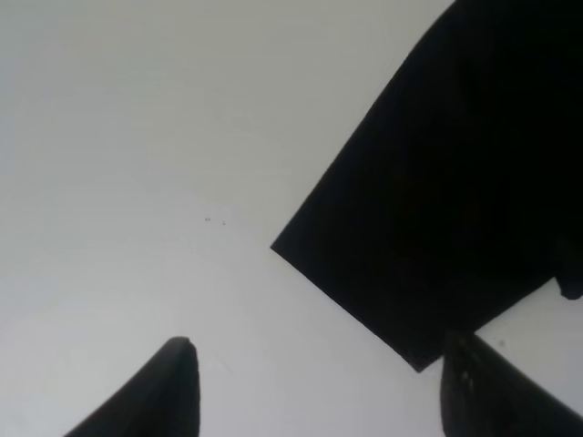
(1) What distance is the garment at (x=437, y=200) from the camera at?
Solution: 0.254 m
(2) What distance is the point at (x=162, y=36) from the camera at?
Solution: 0.285 m
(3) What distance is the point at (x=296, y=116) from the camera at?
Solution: 0.270 m
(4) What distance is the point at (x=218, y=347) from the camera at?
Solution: 0.278 m
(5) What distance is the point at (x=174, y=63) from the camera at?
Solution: 0.284 m
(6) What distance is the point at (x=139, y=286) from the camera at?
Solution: 0.286 m
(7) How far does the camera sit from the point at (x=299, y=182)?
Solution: 0.269 m
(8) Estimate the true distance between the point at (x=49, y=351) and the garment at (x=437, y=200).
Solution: 0.214 m
